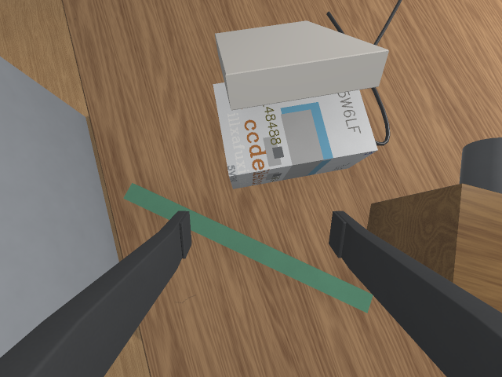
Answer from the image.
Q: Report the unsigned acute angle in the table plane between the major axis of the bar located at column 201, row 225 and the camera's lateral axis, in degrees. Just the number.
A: 24
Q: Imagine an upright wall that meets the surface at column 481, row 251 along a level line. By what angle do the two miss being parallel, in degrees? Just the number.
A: 90
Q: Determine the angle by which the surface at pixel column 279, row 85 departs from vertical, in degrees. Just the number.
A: 36
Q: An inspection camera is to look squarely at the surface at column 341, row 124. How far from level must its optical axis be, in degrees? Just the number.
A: 90
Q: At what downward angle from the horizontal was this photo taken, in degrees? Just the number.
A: 79
